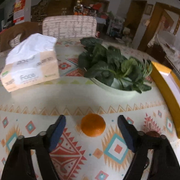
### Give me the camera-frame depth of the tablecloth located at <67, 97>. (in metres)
0.158 metres.

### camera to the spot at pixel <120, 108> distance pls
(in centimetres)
15.9 centimetres.

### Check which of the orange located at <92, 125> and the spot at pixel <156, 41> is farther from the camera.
The spot at pixel <156, 41>.

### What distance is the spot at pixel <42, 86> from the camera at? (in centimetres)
16.4 centimetres.

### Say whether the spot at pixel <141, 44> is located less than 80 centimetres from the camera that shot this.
No.

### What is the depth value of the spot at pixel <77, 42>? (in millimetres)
328 millimetres.

